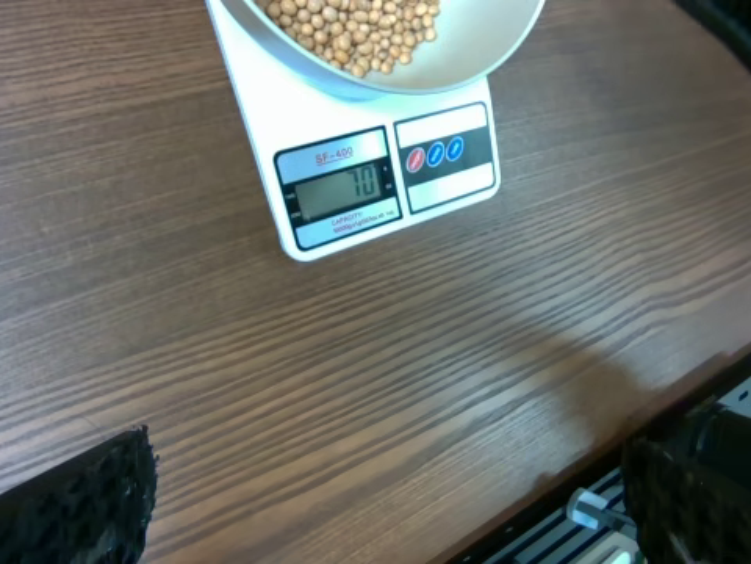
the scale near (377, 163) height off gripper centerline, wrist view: 0.6 cm up
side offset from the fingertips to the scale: 1.3 cm to the left
